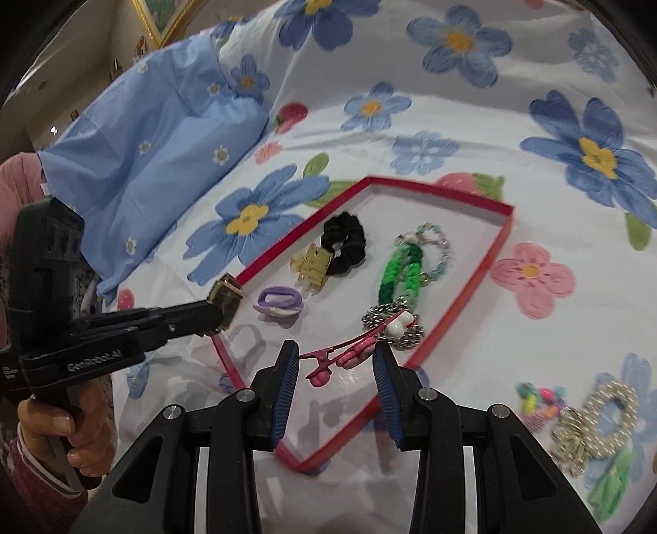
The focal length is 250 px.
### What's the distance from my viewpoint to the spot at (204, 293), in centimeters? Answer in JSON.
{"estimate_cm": 30.8}

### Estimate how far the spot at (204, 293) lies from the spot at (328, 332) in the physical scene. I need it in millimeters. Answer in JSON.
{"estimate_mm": 193}

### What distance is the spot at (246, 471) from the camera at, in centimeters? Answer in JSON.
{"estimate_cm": 4.8}

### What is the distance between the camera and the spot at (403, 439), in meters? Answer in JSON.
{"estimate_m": 0.064}

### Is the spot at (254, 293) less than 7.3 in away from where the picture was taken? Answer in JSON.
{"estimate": false}

